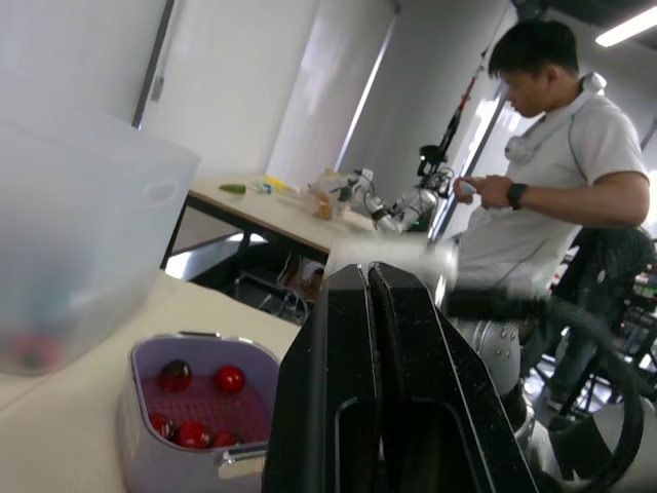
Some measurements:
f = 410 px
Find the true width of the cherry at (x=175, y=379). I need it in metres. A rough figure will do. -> about 0.03 m
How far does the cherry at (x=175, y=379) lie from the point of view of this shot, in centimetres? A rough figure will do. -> about 38 cm
